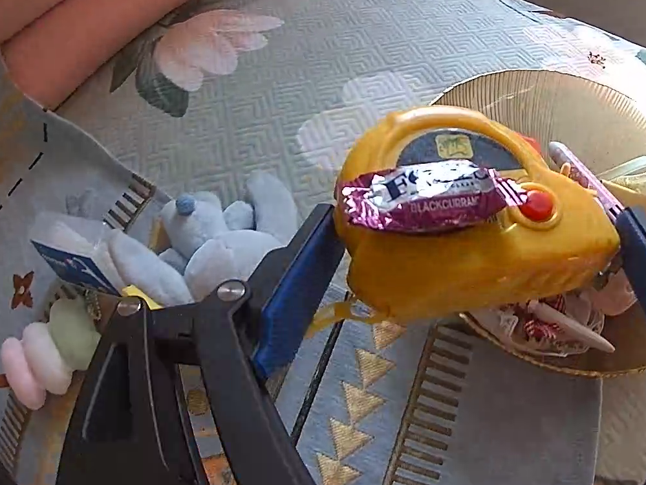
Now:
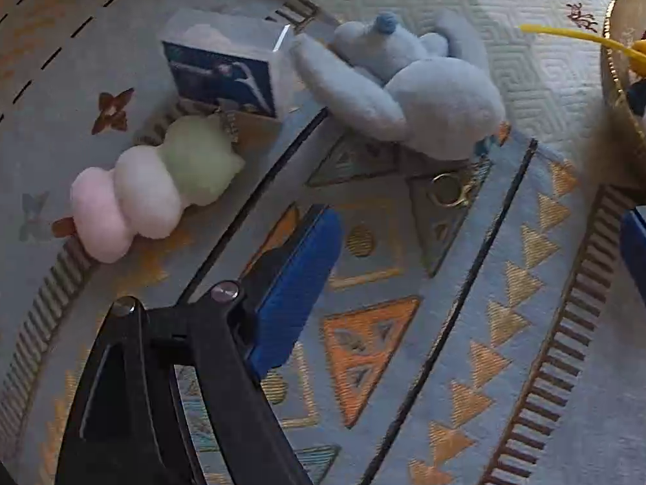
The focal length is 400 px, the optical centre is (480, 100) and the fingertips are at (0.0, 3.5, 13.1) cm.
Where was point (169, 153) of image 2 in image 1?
[51, 330]
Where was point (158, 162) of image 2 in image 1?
[48, 336]
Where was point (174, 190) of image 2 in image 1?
[61, 358]
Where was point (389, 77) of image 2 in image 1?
[189, 258]
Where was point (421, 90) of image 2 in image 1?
[200, 273]
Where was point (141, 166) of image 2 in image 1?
[38, 339]
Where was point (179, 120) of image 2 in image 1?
[56, 303]
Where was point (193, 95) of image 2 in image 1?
[68, 279]
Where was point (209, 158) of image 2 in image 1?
[76, 334]
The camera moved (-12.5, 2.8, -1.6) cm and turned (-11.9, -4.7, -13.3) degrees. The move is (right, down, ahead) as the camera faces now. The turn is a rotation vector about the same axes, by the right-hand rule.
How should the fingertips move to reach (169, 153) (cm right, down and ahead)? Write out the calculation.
In image 1: (51, 330)
Lens distortion: too large to triangulate
Estimated depth ≈ 16.0 cm
Right of the camera ≈ -16.2 cm
Down from the camera ≈ 2.7 cm
Offset = (right, down, depth) - fingertips = (-16.2, 2.7, 16.0) - (0.0, 3.5, 13.1) = (-16.2, -0.8, 2.9) cm
Between the fingers? no
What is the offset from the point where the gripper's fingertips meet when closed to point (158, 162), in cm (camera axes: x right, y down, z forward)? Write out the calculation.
In image 1: (48, 336)
Lens distortion: too large to triangulate
Estimated depth ≈ 15.7 cm
Right of the camera ≈ -16.8 cm
Down from the camera ≈ 3.2 cm
Offset = (right, down, depth) - fingertips = (-16.8, 3.2, 15.7) - (0.0, 3.5, 13.1) = (-16.8, -0.3, 2.6) cm
Between the fingers? no
